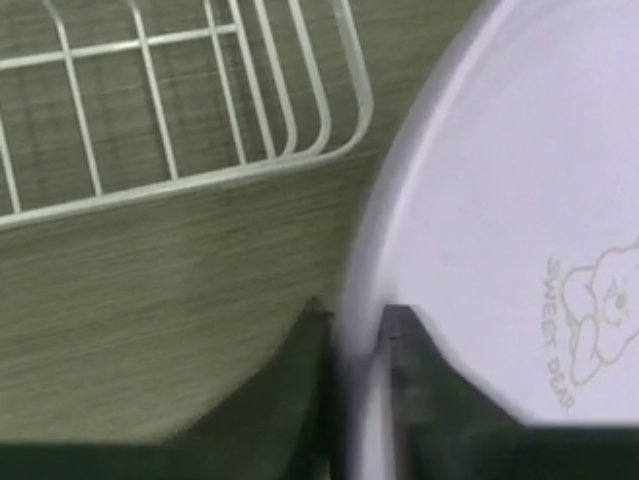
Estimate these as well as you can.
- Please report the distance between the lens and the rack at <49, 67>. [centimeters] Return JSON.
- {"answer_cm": 33.4}
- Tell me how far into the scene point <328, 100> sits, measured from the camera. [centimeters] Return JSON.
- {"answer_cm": 36.1}
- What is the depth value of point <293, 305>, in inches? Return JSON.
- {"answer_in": 13.6}
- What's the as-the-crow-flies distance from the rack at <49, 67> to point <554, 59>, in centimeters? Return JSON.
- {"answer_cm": 24.1}
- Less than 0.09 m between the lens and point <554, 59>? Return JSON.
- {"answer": false}
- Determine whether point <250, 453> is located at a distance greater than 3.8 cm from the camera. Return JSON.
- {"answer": true}
